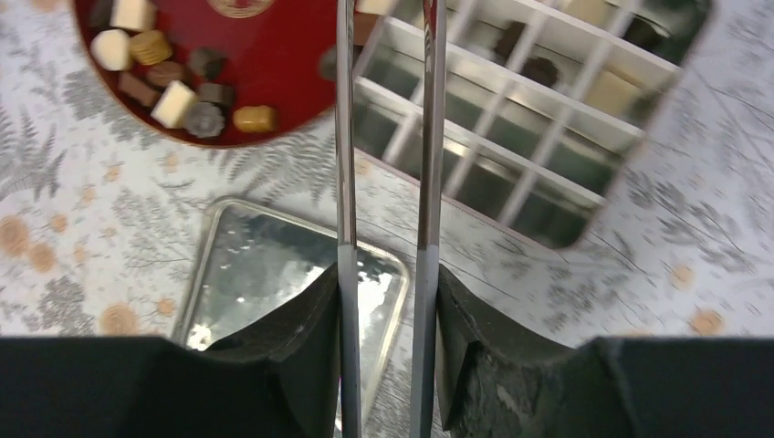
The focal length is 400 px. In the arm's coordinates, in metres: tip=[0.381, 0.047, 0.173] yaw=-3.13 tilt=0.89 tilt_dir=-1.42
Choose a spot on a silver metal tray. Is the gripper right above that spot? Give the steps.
Silver metal tray: at (266, 251)
Where the gripper would land: (426, 247)
Error right in the image ≈ -0.136 m
Error up in the image ≈ -0.004 m
Image right, in the arm's axes = (cos(yaw), sin(yaw)) = (cos(-3.13), sin(-3.13)) = (-1.000, -0.012)
Image up, in the arm's axes = (-sin(yaw), cos(yaw)) = (0.012, -1.000)
Move = error right × image right + error up × image up = -0.136 × (-1.000, -0.012) + (-0.004) × (0.012, -1.000) = (0.136, 0.006) m
Goal = tip + move = (0.381, 0.047) + (0.136, 0.006) = (0.517, 0.053) m
Length of the move = √(0.136² + 0.006²) = 0.136 m
Lined up (within 0.02 m)? 0.136 ≥ 0.02, so no
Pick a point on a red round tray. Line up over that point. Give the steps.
Red round tray: at (272, 41)
Where the gripper would land: (426, 247)
Error right in the image ≈ -0.129 m
Error up in the image ≈ 0.173 m
Image right, in the arm's axes = (cos(yaw), sin(yaw)) = (cos(-3.13), sin(-3.13)) = (-1.000, -0.012)
Image up, in the arm's axes = (-sin(yaw), cos(yaw)) = (0.012, -1.000)
Move = error right × image right + error up × image up = -0.129 × (-1.000, -0.012) + 0.173 × (0.012, -1.000) = (0.131, -0.171) m
Goal = tip + move = (0.381, 0.047) + (0.131, -0.171) = (0.512, -0.124) m
Length of the move = √(0.131² + (-0.171)²) = 0.215 m
Lined up before moving (within 0.02 m)? 0.215 ≥ 0.02, so no
